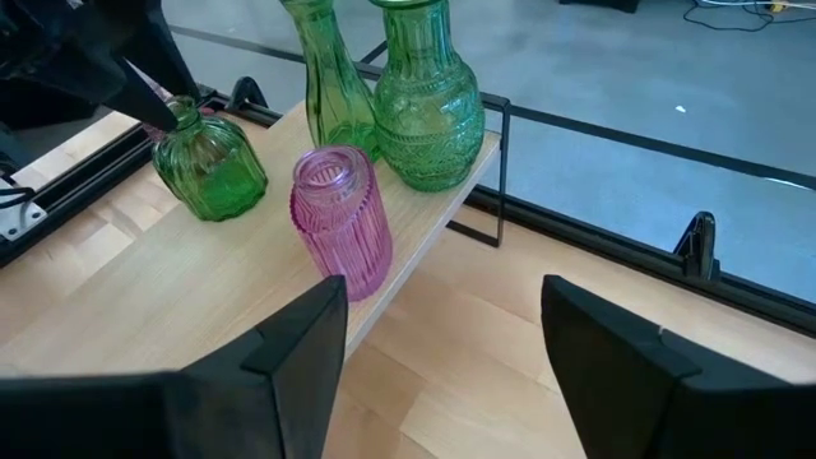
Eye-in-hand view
**Please tell me the depth of the pink ribbed vase at (335,202) as seen from the camera. Use cm. Number only.**
21

**Figure out the length of the pink ribbed vase at (335,202). Use cm. Number only.**
9

